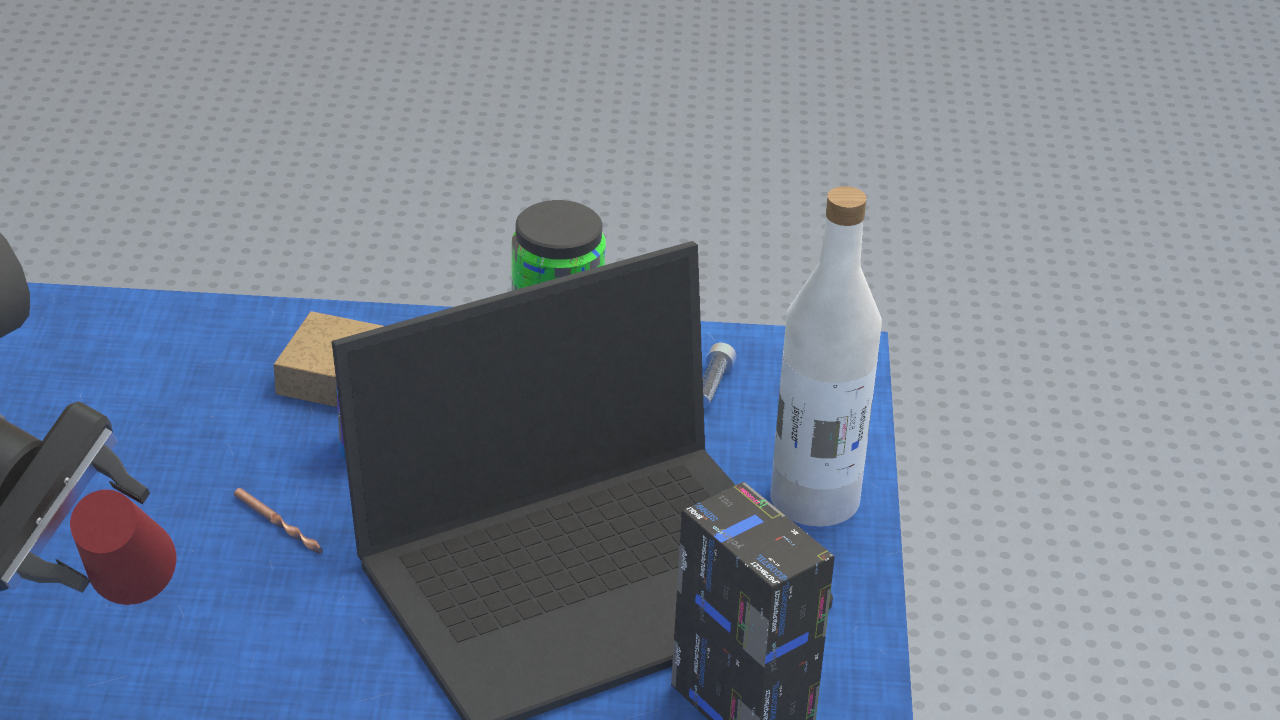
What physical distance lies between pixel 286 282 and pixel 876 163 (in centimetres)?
109.3

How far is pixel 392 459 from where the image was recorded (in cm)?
183.7

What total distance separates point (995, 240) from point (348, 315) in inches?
80.38

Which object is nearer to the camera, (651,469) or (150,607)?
(150,607)

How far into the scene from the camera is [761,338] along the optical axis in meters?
2.142

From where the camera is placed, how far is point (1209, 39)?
15.058ft

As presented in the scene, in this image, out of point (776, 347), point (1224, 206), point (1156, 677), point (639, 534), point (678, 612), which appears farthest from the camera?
point (1224, 206)

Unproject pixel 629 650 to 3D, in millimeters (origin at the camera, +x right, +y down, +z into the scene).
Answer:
(-8, 224, 1788)

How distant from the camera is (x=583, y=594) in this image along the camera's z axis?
1.837 metres

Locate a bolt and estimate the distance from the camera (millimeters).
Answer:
[716,369], 2070 millimeters

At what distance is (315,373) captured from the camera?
2020 mm

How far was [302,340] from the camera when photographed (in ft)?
6.746

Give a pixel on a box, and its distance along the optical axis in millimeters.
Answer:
[749,610], 1643 millimeters

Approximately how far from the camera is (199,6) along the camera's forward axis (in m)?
4.547

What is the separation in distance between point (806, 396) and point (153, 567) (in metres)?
0.538

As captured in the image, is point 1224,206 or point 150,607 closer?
point 150,607

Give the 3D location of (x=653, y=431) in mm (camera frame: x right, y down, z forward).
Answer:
(11, 60, 1954)

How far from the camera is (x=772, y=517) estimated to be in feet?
5.470

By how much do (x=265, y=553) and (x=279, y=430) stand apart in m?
0.160
